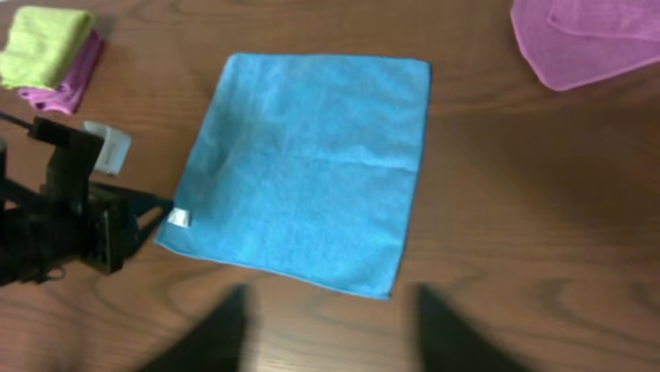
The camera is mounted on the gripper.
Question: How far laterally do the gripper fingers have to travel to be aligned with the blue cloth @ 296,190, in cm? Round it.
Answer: left 4cm

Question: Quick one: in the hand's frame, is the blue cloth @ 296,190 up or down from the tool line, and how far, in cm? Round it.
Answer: down 11cm

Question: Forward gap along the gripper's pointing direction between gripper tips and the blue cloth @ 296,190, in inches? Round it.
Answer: 12in

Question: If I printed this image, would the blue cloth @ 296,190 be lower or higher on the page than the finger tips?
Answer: higher

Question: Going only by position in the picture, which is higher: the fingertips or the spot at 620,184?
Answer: the spot at 620,184

